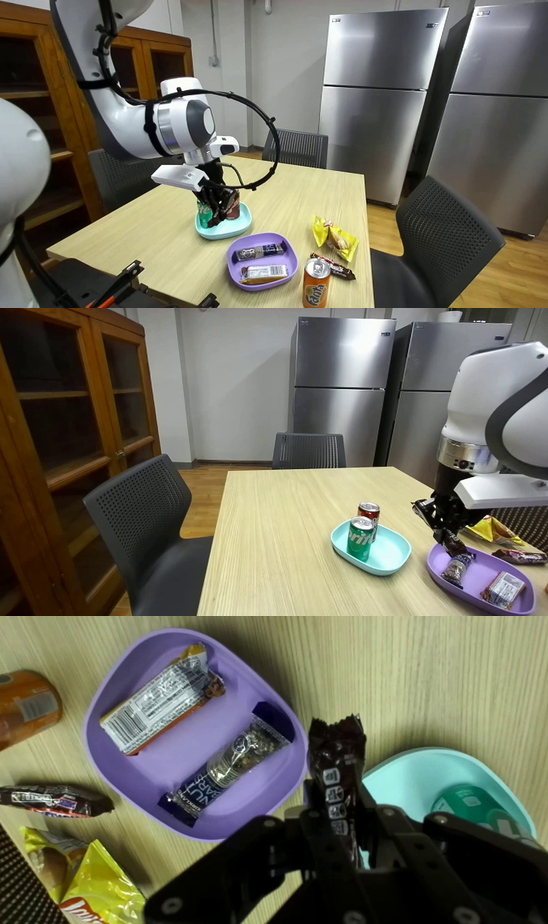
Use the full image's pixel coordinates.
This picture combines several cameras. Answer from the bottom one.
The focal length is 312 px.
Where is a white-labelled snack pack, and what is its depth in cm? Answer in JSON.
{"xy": [158, 706], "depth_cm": 26.3}
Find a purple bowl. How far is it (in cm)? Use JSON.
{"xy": [181, 747], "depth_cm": 31.1}
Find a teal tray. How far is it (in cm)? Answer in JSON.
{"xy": [397, 783], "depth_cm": 30.6}
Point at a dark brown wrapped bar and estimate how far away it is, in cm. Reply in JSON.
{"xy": [337, 748], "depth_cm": 14.5}
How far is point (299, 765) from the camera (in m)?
0.284
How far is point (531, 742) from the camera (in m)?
0.277
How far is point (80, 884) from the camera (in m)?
0.325
